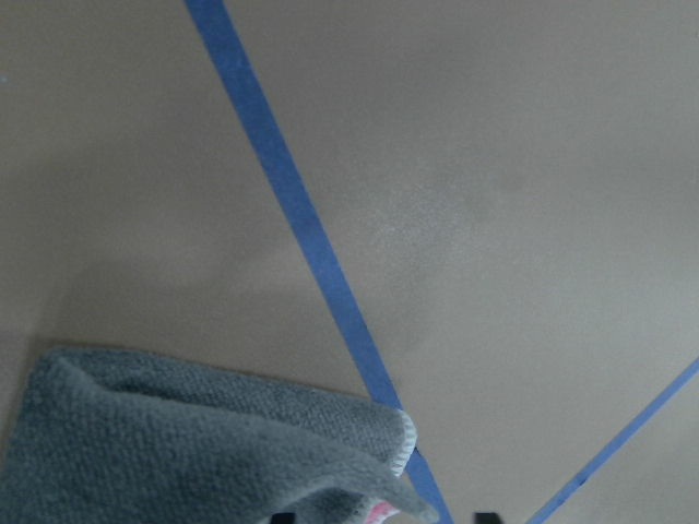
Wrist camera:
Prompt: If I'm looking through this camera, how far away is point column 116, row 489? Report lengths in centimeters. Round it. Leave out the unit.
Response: 14

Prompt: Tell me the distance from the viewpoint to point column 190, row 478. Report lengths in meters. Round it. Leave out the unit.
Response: 0.14

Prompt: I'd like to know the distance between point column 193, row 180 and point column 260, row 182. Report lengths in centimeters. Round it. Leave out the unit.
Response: 2

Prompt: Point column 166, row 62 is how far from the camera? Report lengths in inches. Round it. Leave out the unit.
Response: 6

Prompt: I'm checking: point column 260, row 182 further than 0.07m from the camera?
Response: yes

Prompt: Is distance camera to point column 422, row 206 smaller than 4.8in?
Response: no

